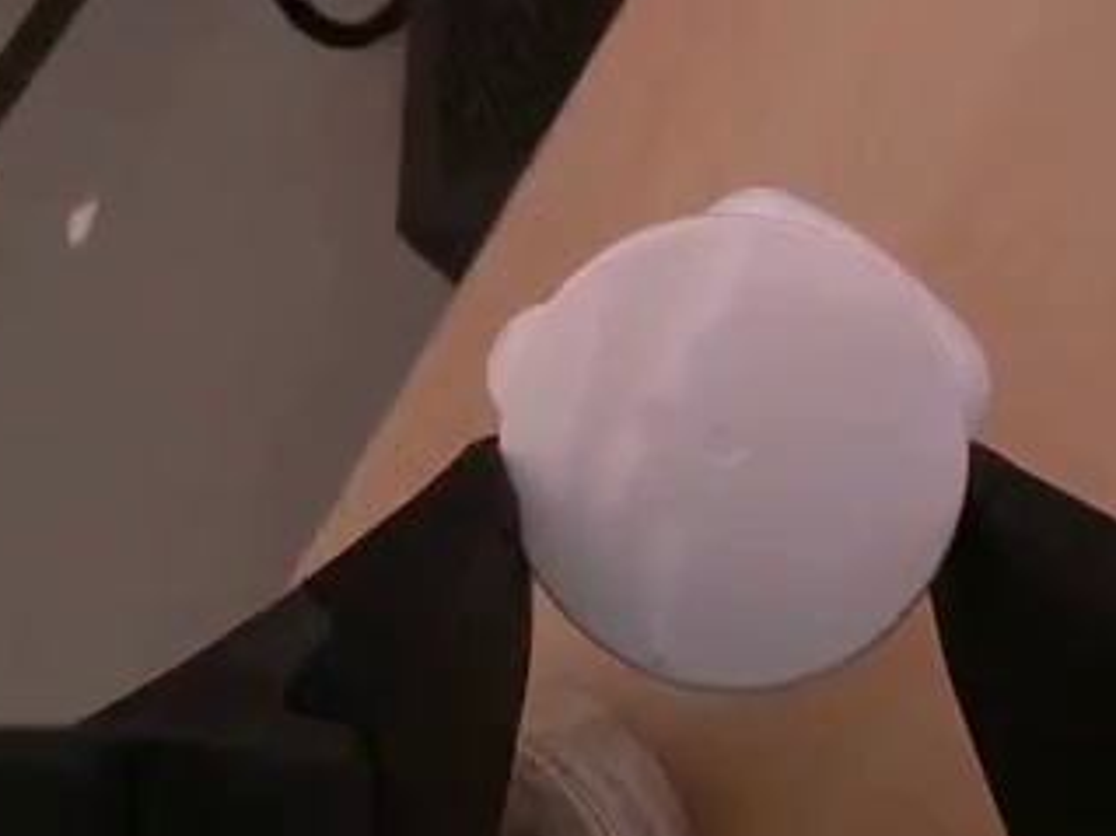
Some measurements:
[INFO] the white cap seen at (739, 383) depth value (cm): 9.7
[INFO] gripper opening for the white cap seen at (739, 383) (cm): 4.1
